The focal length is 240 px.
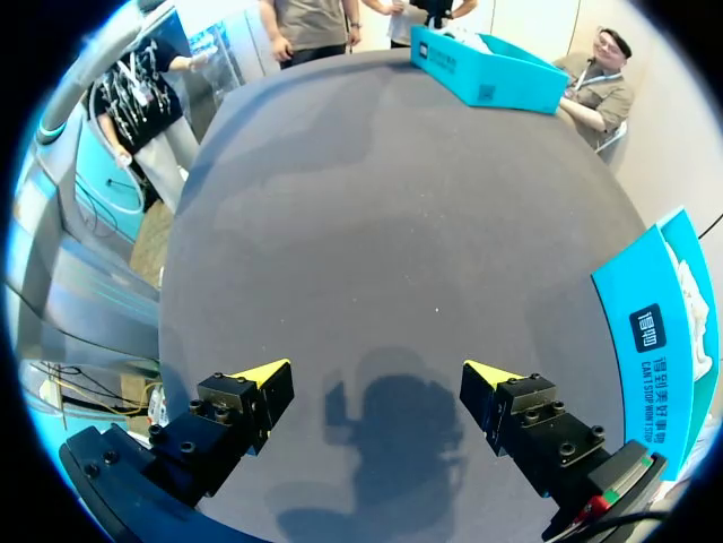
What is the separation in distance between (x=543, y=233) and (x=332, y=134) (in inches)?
14.89

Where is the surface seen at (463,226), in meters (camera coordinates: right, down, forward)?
(0.106, -0.063, 0.275)

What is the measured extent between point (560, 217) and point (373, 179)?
0.954ft

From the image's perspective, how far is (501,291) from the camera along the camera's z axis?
9.55 inches

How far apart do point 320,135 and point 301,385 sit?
1.298ft

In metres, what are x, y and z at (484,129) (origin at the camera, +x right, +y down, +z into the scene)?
(0.201, -0.280, 0.353)

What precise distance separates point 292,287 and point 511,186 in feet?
1.10

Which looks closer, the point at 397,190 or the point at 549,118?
the point at 397,190

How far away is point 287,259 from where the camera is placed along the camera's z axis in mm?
274

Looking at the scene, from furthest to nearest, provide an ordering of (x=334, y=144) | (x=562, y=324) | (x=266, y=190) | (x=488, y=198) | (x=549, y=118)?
(x=549, y=118) → (x=334, y=144) → (x=266, y=190) → (x=488, y=198) → (x=562, y=324)

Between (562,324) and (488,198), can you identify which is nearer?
(562,324)

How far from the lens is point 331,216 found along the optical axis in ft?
0.96

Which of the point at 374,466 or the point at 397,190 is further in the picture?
the point at 397,190

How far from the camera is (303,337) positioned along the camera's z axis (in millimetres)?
238

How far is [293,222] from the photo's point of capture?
293 mm

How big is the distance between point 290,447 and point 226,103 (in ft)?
3.09

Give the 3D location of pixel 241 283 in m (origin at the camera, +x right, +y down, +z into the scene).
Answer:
(-0.173, 0.007, 0.267)

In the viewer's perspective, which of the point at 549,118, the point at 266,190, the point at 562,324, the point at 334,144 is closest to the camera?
the point at 562,324

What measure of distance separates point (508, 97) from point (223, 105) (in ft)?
2.81

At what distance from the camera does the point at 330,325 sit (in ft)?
0.79

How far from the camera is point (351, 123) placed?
1.219 feet

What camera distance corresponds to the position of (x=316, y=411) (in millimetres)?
209

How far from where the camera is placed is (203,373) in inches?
8.85
